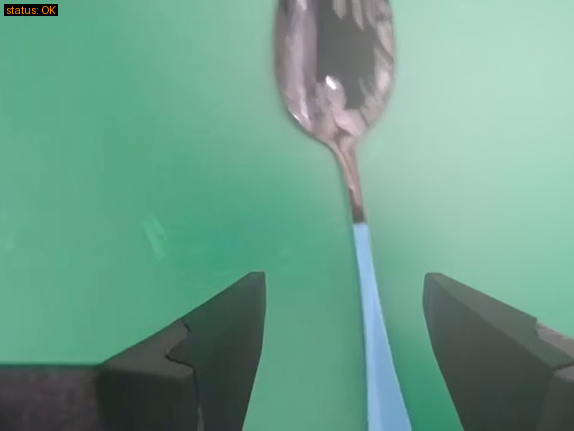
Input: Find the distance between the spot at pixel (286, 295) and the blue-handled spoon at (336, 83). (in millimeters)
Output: 81
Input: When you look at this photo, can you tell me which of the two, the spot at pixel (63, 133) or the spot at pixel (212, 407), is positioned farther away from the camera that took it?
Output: spot at pixel (63, 133)
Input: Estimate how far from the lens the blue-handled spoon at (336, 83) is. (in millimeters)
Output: 134
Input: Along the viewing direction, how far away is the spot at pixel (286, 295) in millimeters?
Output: 151
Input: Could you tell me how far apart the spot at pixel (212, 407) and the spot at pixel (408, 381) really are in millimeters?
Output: 115
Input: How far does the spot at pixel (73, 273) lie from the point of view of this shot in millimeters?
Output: 148
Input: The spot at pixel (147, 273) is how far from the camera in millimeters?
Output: 149
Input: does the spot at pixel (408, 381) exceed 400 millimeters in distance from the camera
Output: no
